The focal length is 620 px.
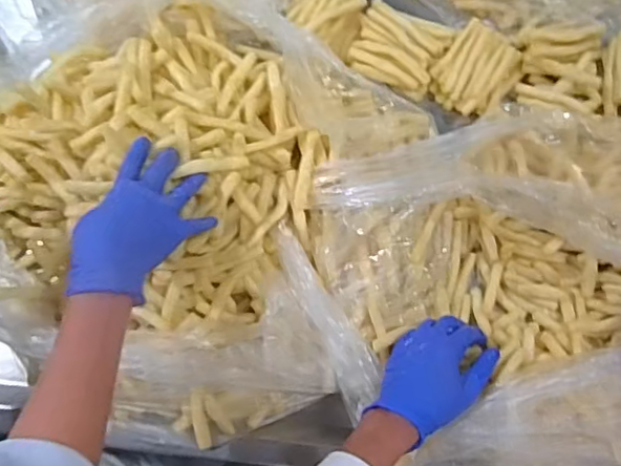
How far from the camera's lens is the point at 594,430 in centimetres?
57.7

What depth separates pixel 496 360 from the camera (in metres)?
0.624

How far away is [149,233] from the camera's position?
2.073 feet

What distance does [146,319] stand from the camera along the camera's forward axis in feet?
2.345

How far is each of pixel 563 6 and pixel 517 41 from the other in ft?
0.235

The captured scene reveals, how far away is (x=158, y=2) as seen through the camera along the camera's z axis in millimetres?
769

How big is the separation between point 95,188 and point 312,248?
23.1 cm

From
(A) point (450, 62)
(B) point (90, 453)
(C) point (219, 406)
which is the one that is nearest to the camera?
(B) point (90, 453)

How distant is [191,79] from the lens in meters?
0.781

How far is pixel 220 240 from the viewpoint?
2.343 ft

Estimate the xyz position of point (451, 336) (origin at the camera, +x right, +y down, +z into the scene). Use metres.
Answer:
(0.147, 0.108, 0.621)

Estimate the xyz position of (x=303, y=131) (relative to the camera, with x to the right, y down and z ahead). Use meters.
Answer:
(-0.004, -0.118, 0.750)

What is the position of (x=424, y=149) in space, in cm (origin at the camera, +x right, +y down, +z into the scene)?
(13.3, -9.6, 70.9)

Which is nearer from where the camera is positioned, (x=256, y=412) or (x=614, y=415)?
(x=614, y=415)

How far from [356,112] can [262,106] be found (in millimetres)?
112

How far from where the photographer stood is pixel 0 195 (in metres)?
0.745

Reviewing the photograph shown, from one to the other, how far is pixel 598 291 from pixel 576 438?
0.578 ft

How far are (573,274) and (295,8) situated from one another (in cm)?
47.6

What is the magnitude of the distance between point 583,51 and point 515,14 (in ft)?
0.327

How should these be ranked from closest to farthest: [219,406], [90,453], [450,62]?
[90,453], [219,406], [450,62]

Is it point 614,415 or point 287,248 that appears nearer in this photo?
point 614,415

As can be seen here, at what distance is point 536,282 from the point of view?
0.691 metres
